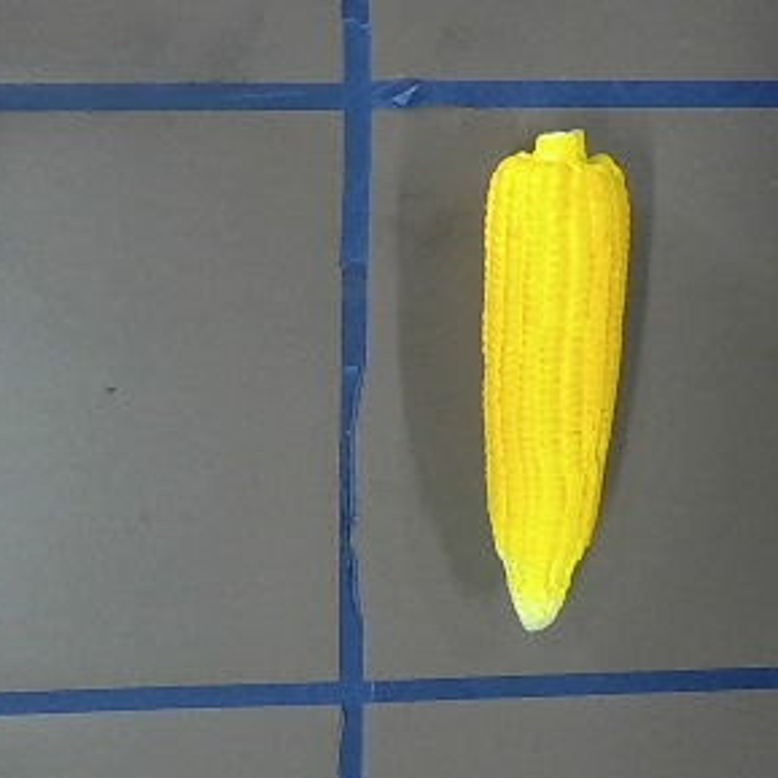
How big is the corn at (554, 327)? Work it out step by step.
Real span ≈ 18.4 cm
Opposite edges: (546, 626), (560, 133)
Apparent span = √((560 − 546)² + (626 − 133)²) = 493 px
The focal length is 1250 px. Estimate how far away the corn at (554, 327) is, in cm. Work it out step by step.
Depth = focal length × real span / apparent span = 1250 × 18.4 / 493 = 46.7 cm
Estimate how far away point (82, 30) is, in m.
0.442
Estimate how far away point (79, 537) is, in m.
0.486
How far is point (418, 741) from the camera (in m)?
0.518
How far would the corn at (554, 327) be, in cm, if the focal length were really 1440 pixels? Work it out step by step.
Depth = focal length × real span / apparent span = 1440 × 18.4 / 493 = 53.7 cm
